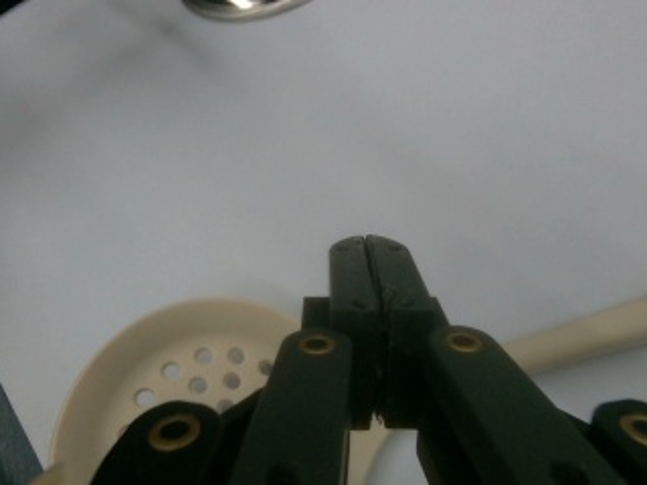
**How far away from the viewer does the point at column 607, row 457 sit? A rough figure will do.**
Somewhere near 5 centimetres.

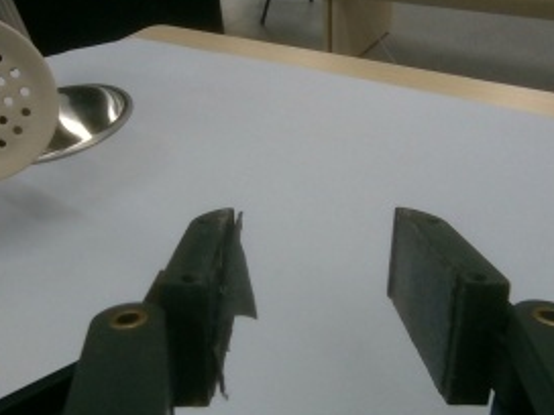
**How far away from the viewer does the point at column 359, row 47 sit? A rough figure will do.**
Somewhere near 208 centimetres.

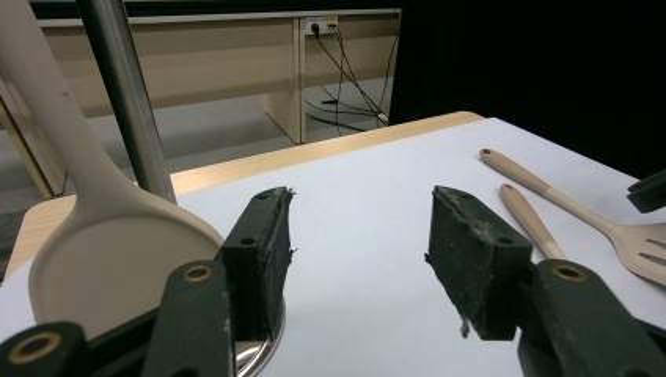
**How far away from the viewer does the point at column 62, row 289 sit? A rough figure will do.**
Somewhere near 14 centimetres.

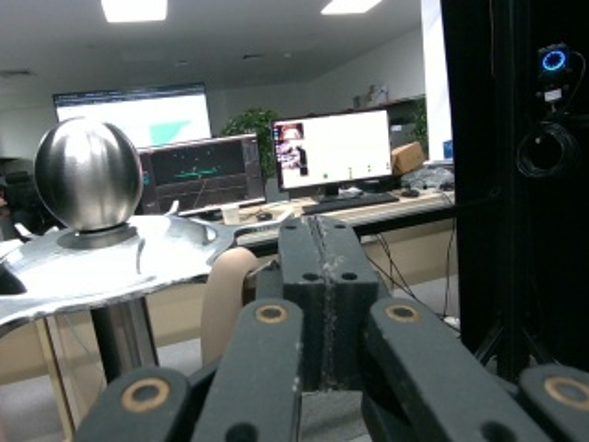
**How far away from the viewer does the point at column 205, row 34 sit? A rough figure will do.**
Somewhere near 504 centimetres.

